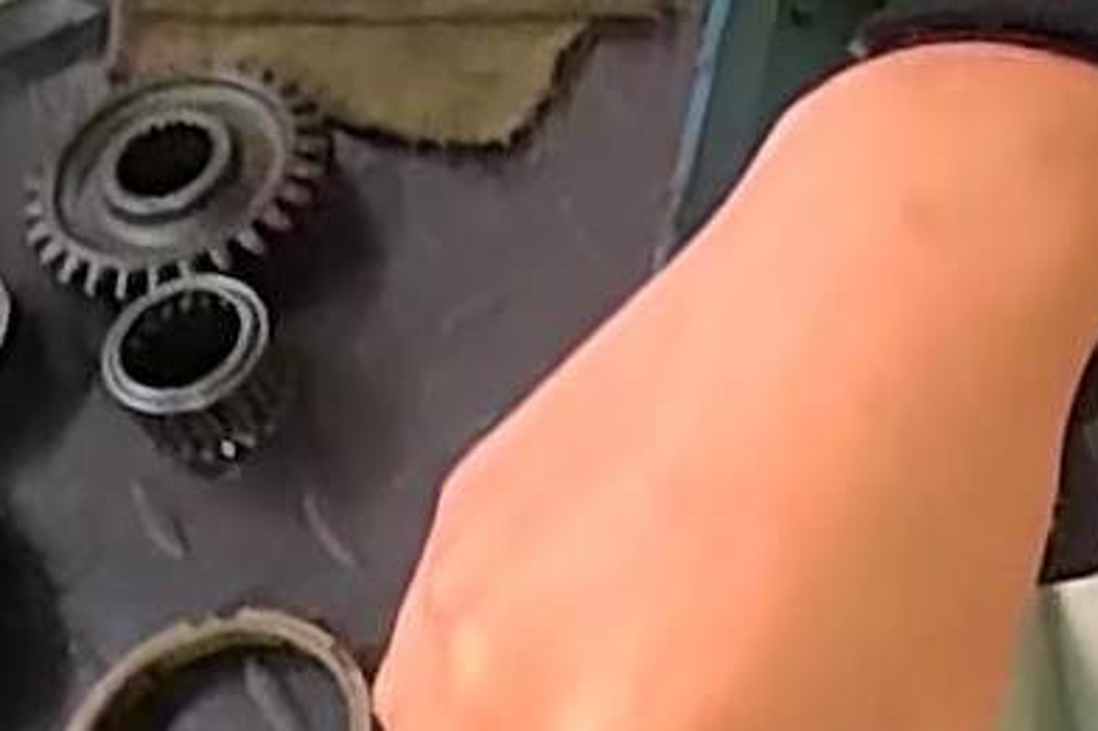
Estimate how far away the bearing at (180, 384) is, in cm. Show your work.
Opposite edges: (201, 272), (201, 469)
Actual span: about 4.2 cm
Span in pixels = 469 - 272 = 197 px
Focal length: about 1940 px
Depth = focal length * actual span / span in pixels = 1940 * 4.2 / 197 = 41.4 cm
